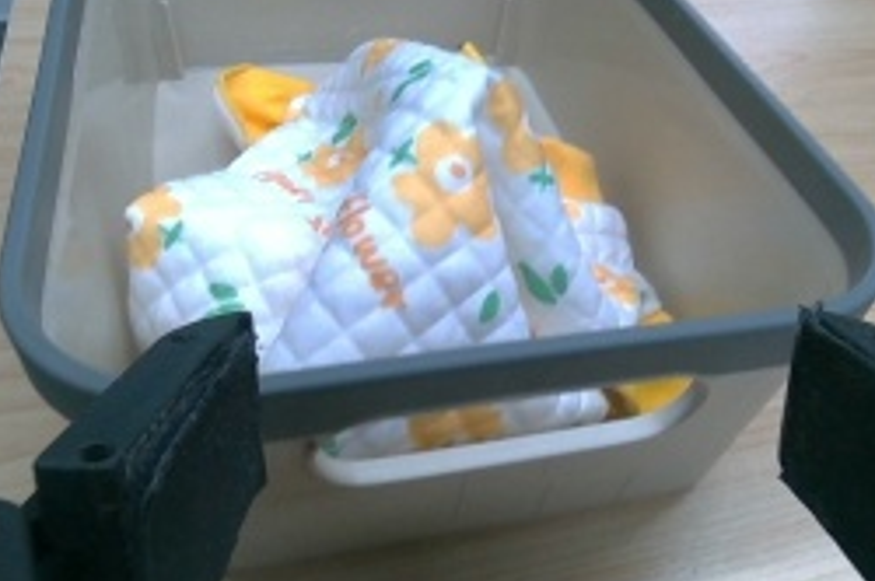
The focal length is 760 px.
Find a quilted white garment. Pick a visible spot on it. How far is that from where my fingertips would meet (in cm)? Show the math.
Where the fingertips would meet: at (509, 365), depth ≈ 11.4 cm
Quilted white garment: at (386, 229), depth ≈ 16.7 cm
Forward = object depth − fingertip depth = 16.7 − 11.4 = 5.3 cm
Right of the fingertips ≈ -2.2 cm
Down from the fingertips ≈ -2.6 cm
Distance = √(forward² + right² + down²) = √(5.3² + (-2.2)² + (-2.6)²) = 6.3 cm
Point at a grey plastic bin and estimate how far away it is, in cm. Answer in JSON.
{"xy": [757, 229], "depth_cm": 21.7}
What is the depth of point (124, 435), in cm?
6.8
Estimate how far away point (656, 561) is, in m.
0.214
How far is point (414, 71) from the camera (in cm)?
20.1
